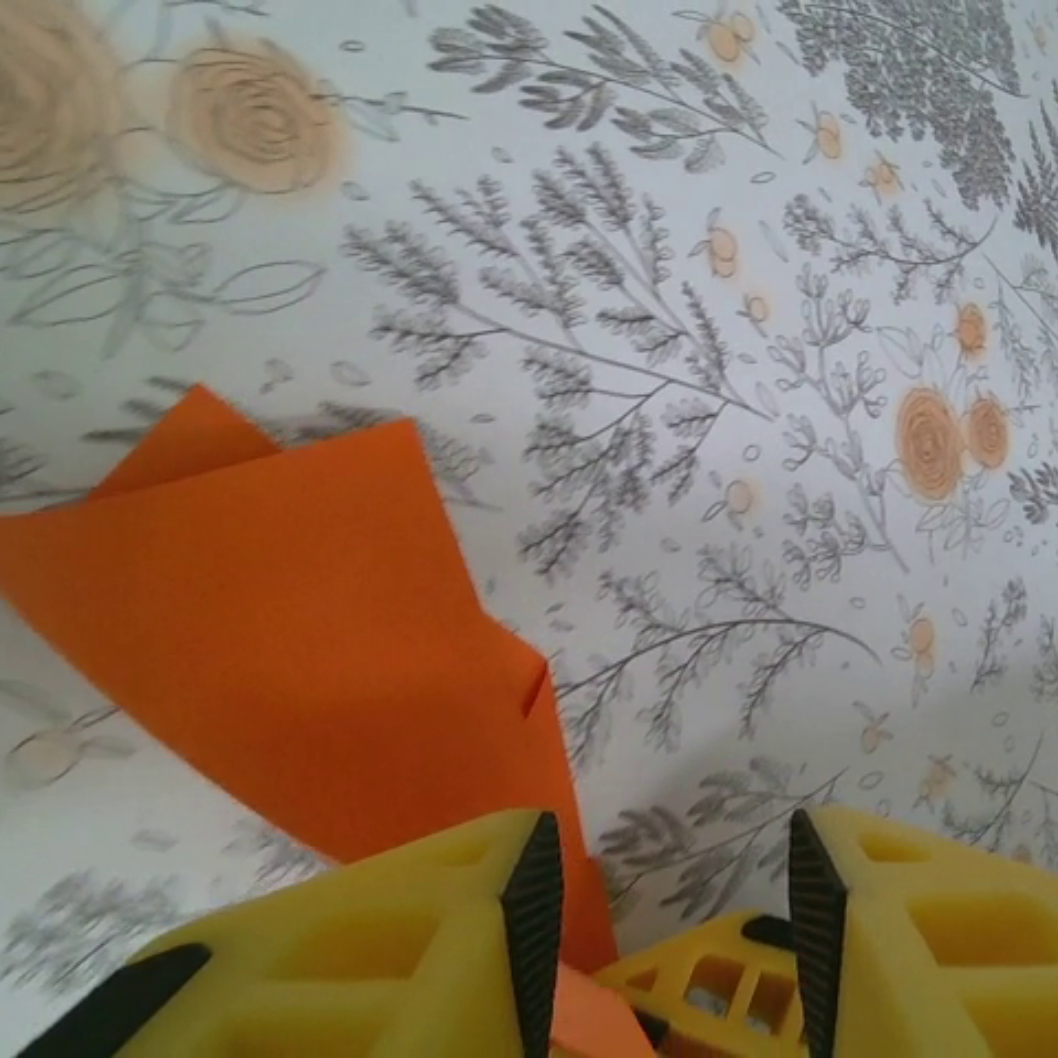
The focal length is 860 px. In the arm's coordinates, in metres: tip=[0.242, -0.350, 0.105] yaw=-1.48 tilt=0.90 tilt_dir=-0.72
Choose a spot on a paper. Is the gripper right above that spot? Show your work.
Paper: pixel (278, 640)
Spot straight below the gripper: (357, 761)
Error right in the picture ≈ -0.016 m
Error up in the picture ≈ 0.023 m
Picture right, in the arm's axes = (cos(yaw), sin(yaw)) = (cos(-1.48), sin(-1.48)) = (0.091, -0.996)
Picture up, in the arm's axes = (-sin(yaw), cos(yaw)) = (0.996, 0.091)
Move = error right × picture right + error up × picture up = -0.016 × (0.091, -0.996) + 0.023 × (0.996, 0.091) = (0.021, 0.018) m
Goal = tip + move = (0.242, -0.350) + (0.021, 0.018) = (0.263, -0.332) m
Length of the move = √(0.021² + 0.018²) = 0.028 m
Lined up (within 0.02 m)? 0.028 ≥ 0.02, so no
